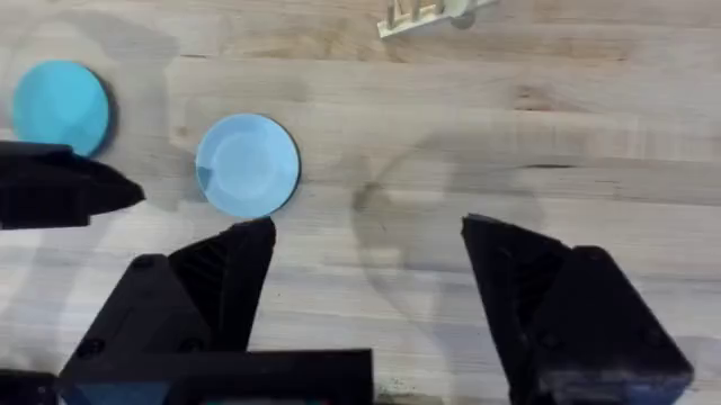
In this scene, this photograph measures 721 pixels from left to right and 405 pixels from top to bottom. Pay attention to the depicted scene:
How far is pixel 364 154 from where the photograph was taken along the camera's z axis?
0.450 m

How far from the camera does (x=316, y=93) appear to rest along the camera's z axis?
1.476 feet

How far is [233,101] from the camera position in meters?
0.456

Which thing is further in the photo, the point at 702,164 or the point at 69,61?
the point at 69,61

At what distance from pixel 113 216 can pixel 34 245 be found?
0.343ft

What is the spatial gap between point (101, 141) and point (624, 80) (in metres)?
0.569

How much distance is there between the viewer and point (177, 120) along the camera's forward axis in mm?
462

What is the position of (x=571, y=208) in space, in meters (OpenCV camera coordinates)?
(0.220, 0.013, 0.439)

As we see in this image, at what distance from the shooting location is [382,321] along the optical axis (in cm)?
46.0

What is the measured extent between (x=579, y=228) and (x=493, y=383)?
0.193 m

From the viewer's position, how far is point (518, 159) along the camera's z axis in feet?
1.443

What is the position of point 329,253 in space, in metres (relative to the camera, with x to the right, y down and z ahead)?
(-0.040, 0.064, 0.459)

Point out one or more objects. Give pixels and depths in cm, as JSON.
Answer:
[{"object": "blue plate", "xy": [249, 164], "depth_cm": 45.5}]

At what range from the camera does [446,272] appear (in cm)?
45.2

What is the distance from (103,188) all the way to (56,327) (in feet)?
0.955

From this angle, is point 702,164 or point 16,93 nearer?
point 702,164

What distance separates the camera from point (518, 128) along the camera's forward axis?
43.8 cm
